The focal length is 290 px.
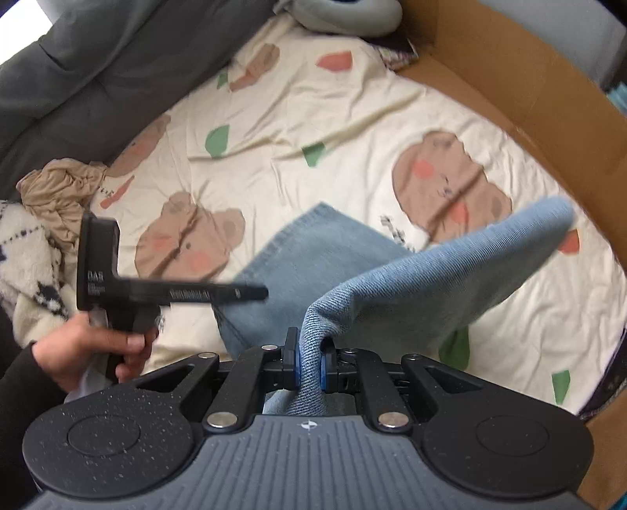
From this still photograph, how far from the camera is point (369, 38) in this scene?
0.50m

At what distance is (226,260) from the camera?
45.1cm

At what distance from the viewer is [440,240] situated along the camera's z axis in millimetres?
401

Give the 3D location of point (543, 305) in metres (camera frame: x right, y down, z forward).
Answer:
(0.366, 0.058, 0.348)

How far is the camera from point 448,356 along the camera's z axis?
342 millimetres

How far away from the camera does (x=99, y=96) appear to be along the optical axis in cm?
43.9

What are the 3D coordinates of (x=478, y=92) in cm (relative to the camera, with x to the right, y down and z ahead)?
(38.4, -40.2, 49.5)

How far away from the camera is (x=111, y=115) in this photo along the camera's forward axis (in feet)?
1.60

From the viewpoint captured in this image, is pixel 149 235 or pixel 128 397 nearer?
pixel 128 397

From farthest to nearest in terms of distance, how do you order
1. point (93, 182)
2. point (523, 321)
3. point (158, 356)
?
point (93, 182)
point (158, 356)
point (523, 321)

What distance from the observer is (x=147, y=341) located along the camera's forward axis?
0.24 m

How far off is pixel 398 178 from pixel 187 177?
1.272 feet

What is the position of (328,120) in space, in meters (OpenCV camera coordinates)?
(0.035, -0.271, 0.486)

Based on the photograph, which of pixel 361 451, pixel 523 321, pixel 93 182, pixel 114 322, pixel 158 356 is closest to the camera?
pixel 361 451

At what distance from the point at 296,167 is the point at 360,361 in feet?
1.45

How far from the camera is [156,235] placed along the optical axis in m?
0.48

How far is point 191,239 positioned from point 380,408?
46.9 cm

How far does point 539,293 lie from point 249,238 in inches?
18.82

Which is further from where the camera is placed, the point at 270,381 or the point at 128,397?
the point at 270,381

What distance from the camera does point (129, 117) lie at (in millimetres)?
520

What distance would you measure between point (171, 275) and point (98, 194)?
32.0 cm

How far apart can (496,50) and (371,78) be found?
288 millimetres
